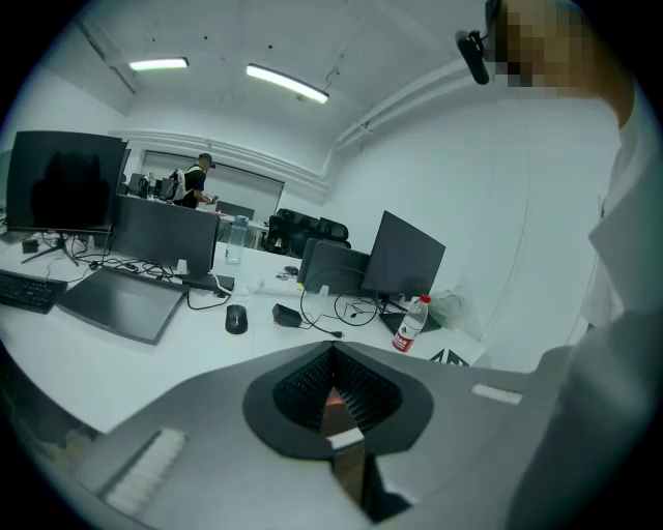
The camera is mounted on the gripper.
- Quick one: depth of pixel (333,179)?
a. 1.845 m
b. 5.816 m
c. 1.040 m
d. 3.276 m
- d
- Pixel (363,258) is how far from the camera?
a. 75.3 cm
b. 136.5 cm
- a
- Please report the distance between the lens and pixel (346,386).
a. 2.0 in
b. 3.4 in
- b
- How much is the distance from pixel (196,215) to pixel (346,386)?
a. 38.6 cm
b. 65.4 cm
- b
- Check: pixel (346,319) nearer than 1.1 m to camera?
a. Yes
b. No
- a
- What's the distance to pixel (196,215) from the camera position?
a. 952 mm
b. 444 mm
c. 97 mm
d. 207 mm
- b
